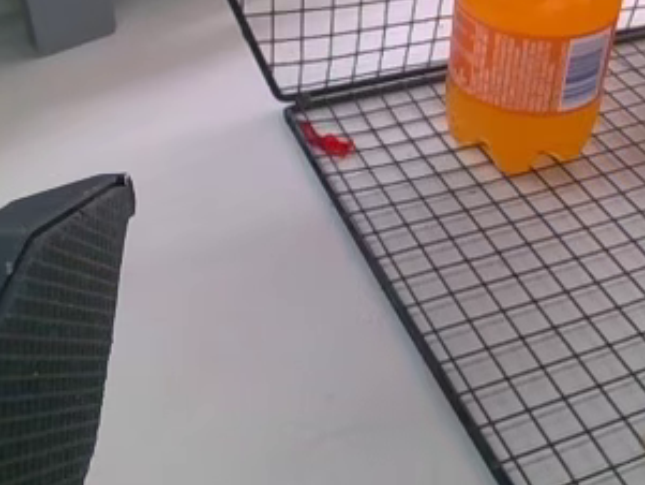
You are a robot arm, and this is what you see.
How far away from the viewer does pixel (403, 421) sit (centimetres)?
25.9 cm or so.
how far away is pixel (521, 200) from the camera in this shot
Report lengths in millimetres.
It's roughly 331 mm from the lens.
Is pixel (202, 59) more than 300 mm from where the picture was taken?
Yes
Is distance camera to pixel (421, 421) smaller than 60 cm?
Yes
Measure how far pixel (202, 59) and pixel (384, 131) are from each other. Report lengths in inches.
About 4.2 in, straight-line.
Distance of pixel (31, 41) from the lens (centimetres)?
It's 42.2 cm away.
